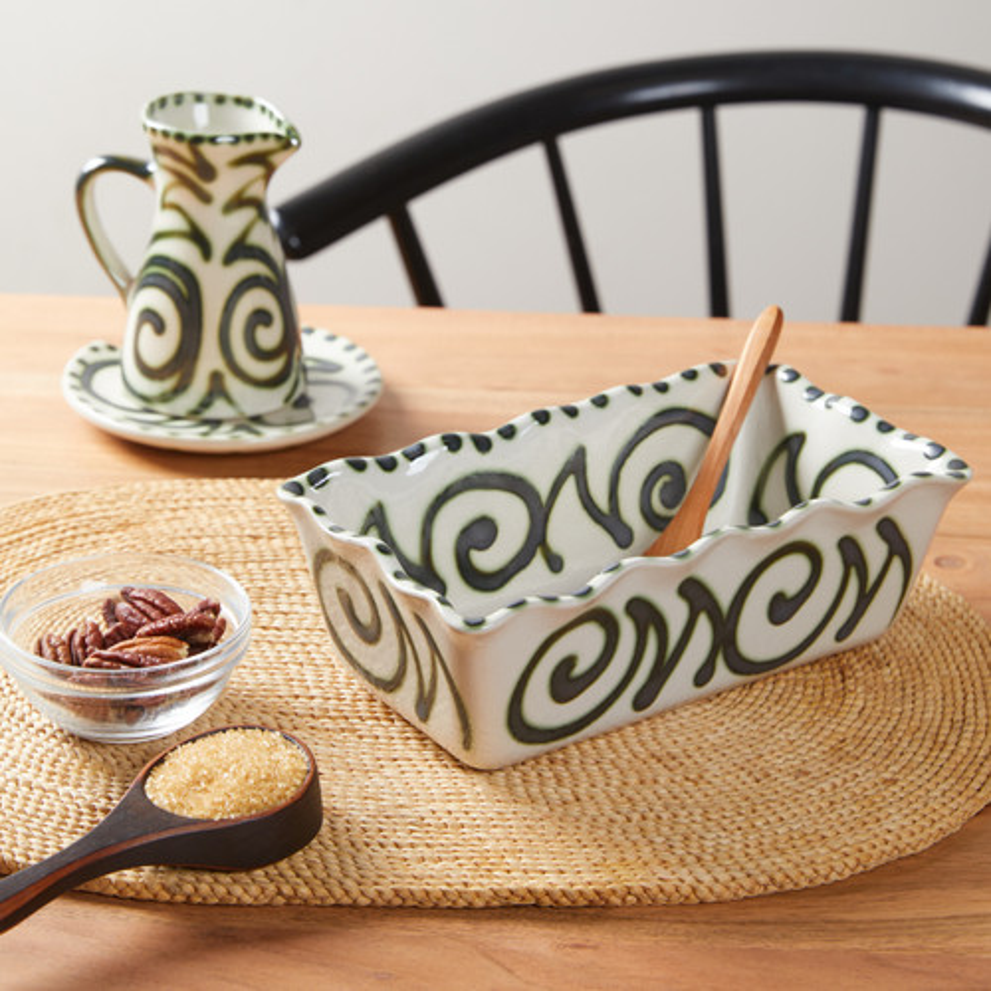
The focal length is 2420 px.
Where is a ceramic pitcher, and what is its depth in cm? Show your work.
Position in the image: (207, 260)
Endpoints: (195, 94), (215, 415)
Apparent span = sqrt((215 - 195)^2 + (415 - 94)^2) = 322 px
Physical span ≈ 17.3 cm
Depth = focal length * physical span / apparent span = 2420 * 17.3 / 322 = 130.0 cm
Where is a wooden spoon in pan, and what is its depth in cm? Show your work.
Position in the image: (722, 437)
Endpoints: (666, 555), (777, 308)
Apparent span = sqrt((777 - 666)^2 + (555 - 308)^2) = 271 px
Physical span ≈ 13.4 cm
Depth = focal length * physical span / apparent span = 2420 * 13.4 / 271 = 119.7 cm
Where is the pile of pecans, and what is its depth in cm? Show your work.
Position in the image: (137, 633)
Endpoints: (34, 651), (222, 619)
Apparent span = sqrt((222 - 34)^2 + (651 - 619)^2) = 191 px
Physical span ≈ 8.4 cm
Depth = focal length * physical span / apparent span = 2420 * 8.4 / 191 = 106.4 cm
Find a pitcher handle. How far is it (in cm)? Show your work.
Position in the image: (94, 217)
Endpoints: (106, 155), (125, 302)
Apparent span = sqrt((125 - 106)^2 + (302 - 155)^2) = 148 px
Physical span ≈ 8.2 cm
Depth = focal length * physical span / apparent span = 2420 * 8.2 / 148 = 134.1 cm
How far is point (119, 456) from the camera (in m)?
1.31
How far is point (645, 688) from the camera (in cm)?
105.6
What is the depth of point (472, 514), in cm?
112.9
